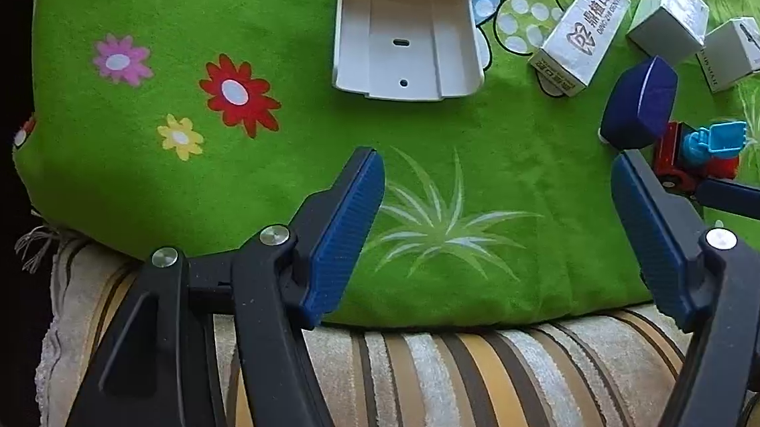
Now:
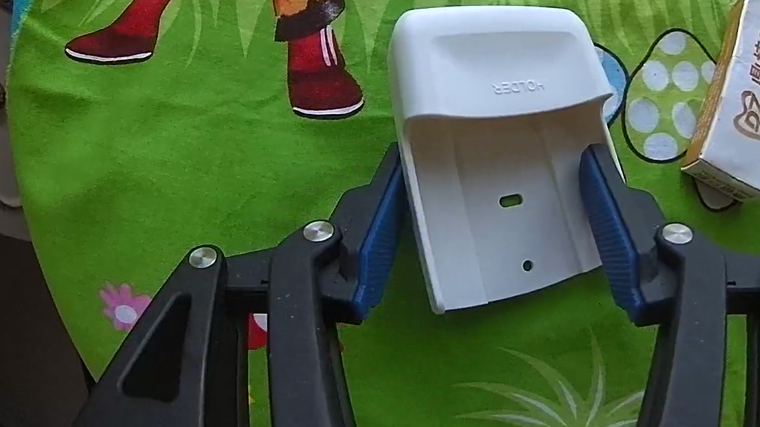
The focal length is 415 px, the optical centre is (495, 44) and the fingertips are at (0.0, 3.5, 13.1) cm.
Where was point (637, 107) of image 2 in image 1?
[504, 18]
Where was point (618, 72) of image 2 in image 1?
out of view
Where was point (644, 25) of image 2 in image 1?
out of view
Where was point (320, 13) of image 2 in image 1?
out of view
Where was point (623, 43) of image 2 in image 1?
out of view
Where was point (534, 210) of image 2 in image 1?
[415, 53]
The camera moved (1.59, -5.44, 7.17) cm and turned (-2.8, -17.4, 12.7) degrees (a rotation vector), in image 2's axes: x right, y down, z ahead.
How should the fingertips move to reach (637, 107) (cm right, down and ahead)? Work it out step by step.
Match in image 1: (504, 18)
Lens distortion: small
Corrected for the turn = (504, 18) rotated by (2.8, 17.4, -12.7) degrees = (625, -20)
Disparity in y = -20 - 107 = -127 px
Pixels from centre = -20 - 44 = -64 px
Depth = (focal length × move down - pixels from centre × move ahead) / disparity = (415 × (-5.44) - (-64) × 7.17) / (-127) = (-2257.6 - (-458.88)) / (-127) = -1798.72 / (-127) = 14.2 cm
Right of the camera ≈ 5.1 cm
Down from the camera ≈ 2.3 cm
From the fingertips = (right, down, depth) - fingertips = (5.1, 2.3, 14.2) - (0.0, 3.5, 13.1) = (5.1, -1.2, 1.1) cm
Would closing now pinch that exact spot? no
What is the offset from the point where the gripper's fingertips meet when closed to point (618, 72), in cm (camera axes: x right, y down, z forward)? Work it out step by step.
Match in image 1: out of view, so can't triangulate
Depth by eye ≈ 14.3 cm
Right of the camera ≈ 4.4 cm
Down from the camera ≈ 1.0 cm
From the fingertips = (right, down, depth) - fingertips = (4.4, 1.0, 14.3) - (0.0, 3.5, 13.1) = (4.4, -2.5, 1.2) cm
Would closing now pinch that exact spot? no
